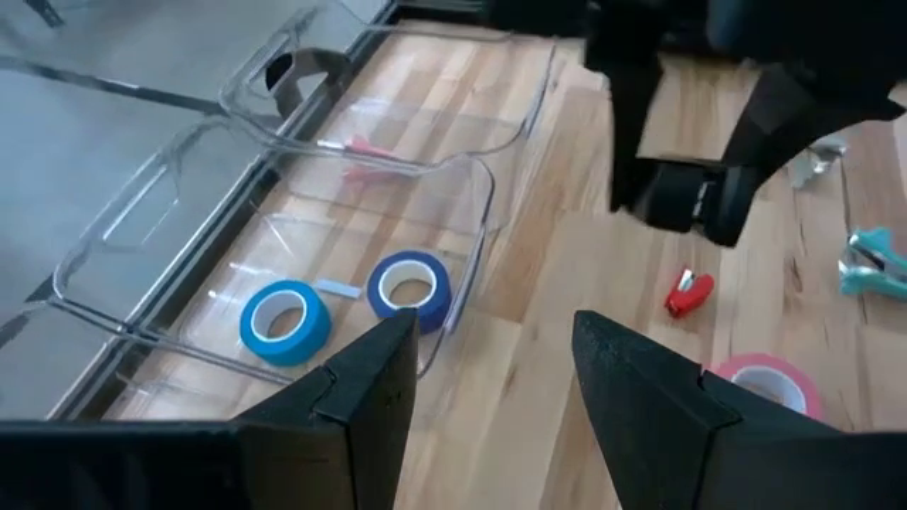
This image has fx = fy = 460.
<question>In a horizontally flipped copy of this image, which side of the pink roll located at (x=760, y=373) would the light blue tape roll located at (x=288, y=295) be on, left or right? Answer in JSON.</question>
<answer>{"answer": "right"}</answer>
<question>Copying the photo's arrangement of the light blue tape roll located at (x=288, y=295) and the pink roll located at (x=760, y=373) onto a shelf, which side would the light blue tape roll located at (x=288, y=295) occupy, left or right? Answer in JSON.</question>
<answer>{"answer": "left"}</answer>
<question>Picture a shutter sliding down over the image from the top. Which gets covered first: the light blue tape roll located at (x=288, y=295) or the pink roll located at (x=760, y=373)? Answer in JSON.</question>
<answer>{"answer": "the light blue tape roll"}</answer>
